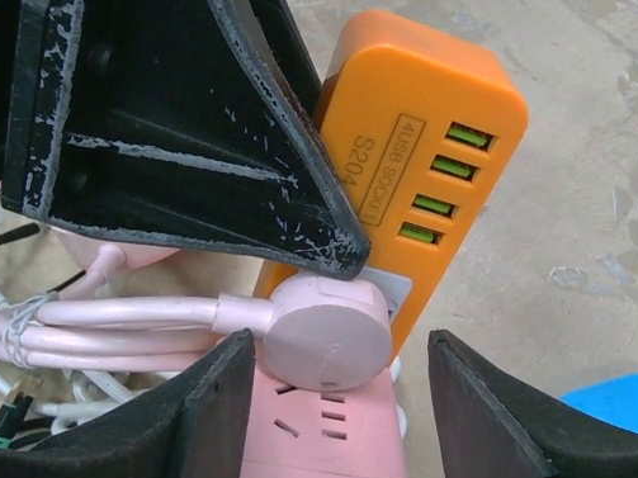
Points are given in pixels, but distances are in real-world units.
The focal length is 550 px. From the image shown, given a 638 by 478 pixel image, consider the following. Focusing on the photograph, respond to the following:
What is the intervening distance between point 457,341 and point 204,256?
236 mm

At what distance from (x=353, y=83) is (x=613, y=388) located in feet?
0.66

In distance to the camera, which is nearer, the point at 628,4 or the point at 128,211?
the point at 128,211

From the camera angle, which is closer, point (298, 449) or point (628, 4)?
point (298, 449)

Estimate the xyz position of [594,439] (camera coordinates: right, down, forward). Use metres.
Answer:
(0.035, 0.026, 0.068)

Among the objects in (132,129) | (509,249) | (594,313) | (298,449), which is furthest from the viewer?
(509,249)

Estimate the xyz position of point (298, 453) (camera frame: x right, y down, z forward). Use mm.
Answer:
(-5, 56, 145)

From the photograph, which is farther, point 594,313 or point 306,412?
point 594,313

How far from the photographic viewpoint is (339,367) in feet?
0.51

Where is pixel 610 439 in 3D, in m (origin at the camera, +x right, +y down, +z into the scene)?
(0.037, 0.025, 0.067)

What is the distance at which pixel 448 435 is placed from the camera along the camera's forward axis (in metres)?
0.12

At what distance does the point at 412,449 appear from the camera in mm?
269

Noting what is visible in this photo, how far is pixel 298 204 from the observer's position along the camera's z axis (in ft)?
0.45

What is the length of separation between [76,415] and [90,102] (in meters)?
0.23

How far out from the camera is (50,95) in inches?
4.17

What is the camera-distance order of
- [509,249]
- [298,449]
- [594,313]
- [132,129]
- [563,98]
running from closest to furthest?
[132,129] < [298,449] < [594,313] < [509,249] < [563,98]

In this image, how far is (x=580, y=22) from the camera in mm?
354

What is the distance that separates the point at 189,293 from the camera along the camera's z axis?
331mm

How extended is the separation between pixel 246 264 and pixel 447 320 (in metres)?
0.12

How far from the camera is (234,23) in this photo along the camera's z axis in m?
0.10

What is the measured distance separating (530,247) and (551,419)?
23.4 centimetres

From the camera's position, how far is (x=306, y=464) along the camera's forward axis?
0.14m

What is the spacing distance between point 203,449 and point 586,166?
289 mm
